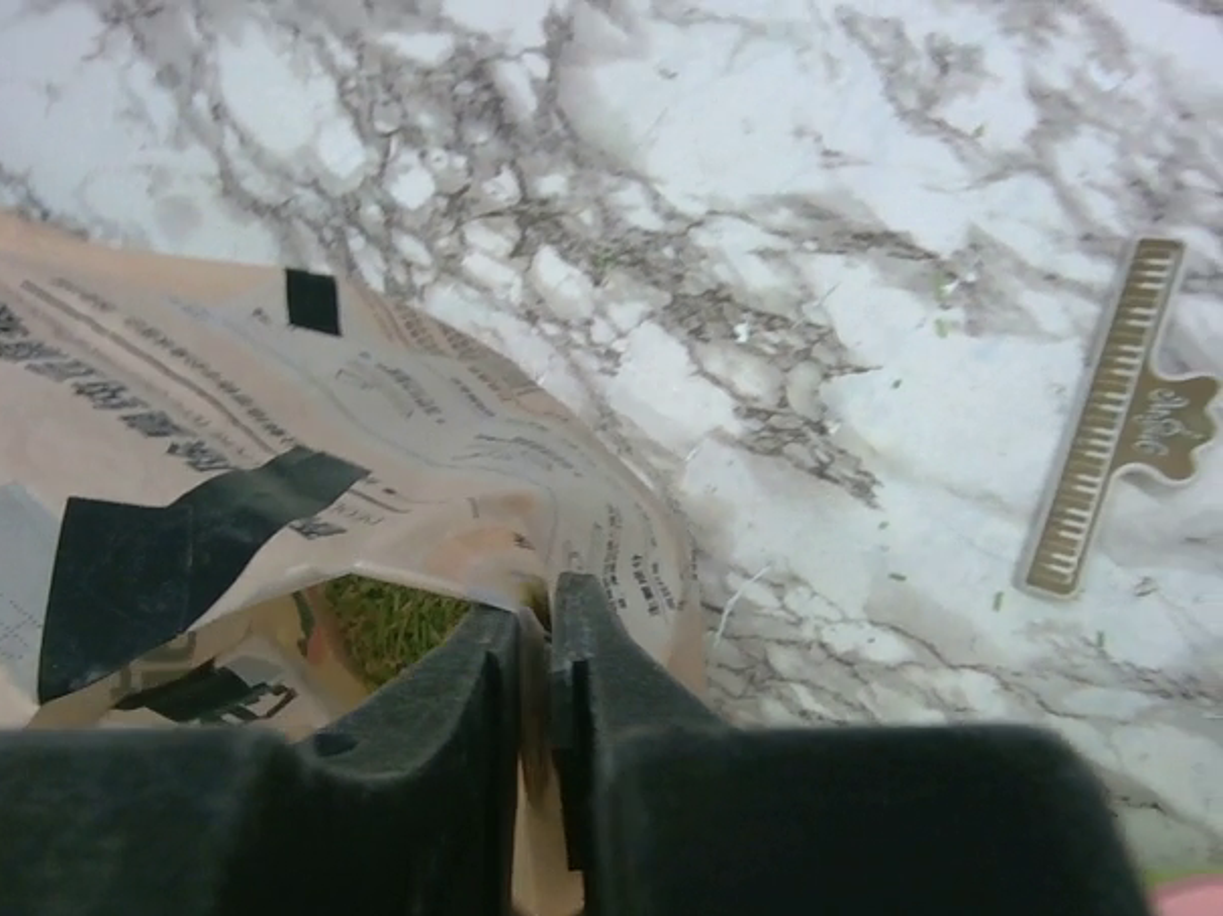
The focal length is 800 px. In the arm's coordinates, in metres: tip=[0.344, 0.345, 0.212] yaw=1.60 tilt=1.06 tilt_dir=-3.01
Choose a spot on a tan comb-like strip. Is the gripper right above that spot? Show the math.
Tan comb-like strip: at (1139, 419)
Spot straight below the gripper: (640, 607)
Gap right in the image ≈ 0.192 m
Gap up in the image ≈ 0.065 m
Image right, in the arm's axes = (cos(yaw), sin(yaw)) = (cos(1.60), sin(1.60)) = (-0.029, 1.000)
Image up, in the arm's axes = (-sin(yaw), cos(yaw)) = (-1.000, -0.029)
Move = gap right * image right + gap up * image up = 0.192 * (-0.029, 1.000) + 0.065 * (-1.000, -0.029) = (-0.071, 0.190) m
Goal = tip + move = (0.344, 0.345) + (-0.071, 0.190) = (0.273, 0.535) m
Distance to move = sqrt((-0.071)^2 + 0.190^2) = 0.203 m
Lined up (within 0.02 m)? 0.203 >= 0.02, so no
